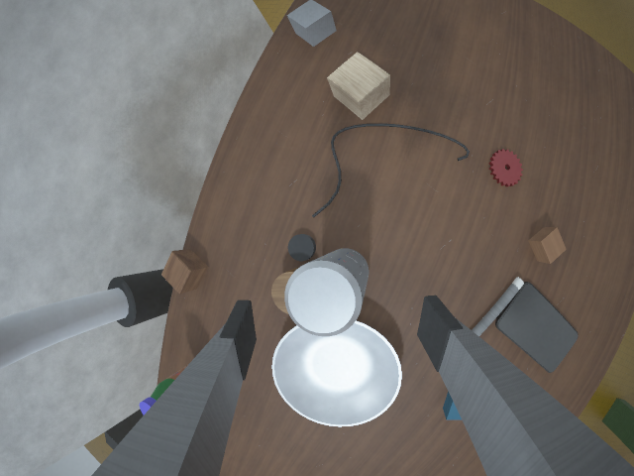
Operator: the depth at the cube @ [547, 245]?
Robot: 0.22 m
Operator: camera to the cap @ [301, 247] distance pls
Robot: 0.30 m
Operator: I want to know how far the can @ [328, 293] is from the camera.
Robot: 0.17 m
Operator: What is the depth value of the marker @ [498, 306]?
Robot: 0.25 m
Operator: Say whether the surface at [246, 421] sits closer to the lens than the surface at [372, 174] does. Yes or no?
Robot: no
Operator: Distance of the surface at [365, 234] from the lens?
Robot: 0.30 m
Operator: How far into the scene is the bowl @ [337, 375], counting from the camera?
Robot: 0.30 m
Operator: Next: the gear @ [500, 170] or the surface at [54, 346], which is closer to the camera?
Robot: the gear @ [500, 170]
